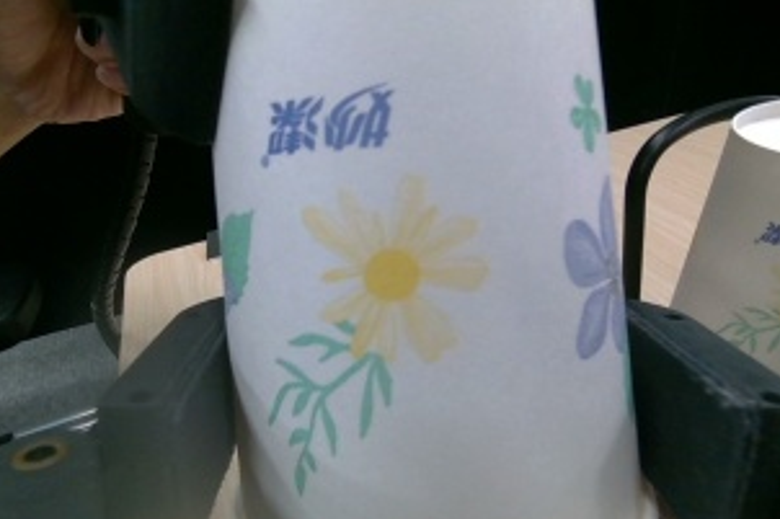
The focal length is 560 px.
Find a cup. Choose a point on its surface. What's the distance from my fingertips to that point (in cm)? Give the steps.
Where the fingertips would meet: at (420, 331), depth ≈ 11.2 cm
Cup: at (442, 486), depth ≈ 6.2 cm
Forward = object depth − fingertip depth = 6.2 − 11.2 = -5.0 cm
Right of the fingertips ≈ -0.1 cm
Down from the fingertips ≈ 1.4 cm
Straight-line distance = √(forward² + right² + down²) = √((-5.0)² + (-0.1)² + 1.4²) = 5.2 cm
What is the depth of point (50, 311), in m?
1.325
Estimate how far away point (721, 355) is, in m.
0.072
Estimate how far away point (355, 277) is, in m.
0.061
